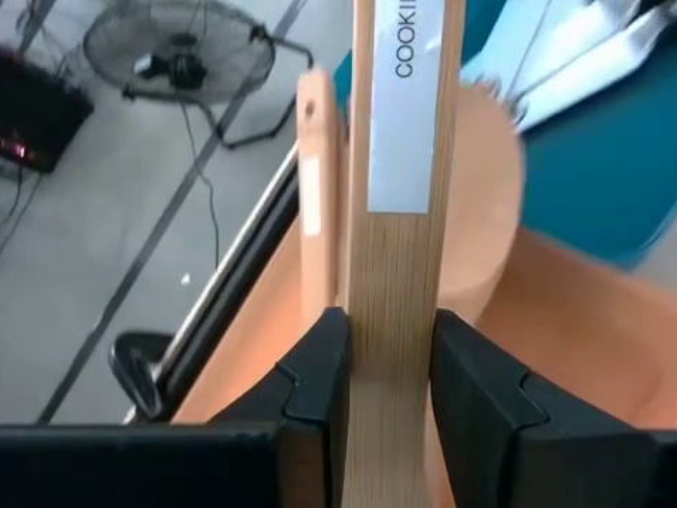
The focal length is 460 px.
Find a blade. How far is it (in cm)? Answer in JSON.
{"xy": [616, 57], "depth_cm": 24.0}
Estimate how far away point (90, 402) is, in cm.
176.8
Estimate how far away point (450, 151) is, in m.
0.09
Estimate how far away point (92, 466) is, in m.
0.04
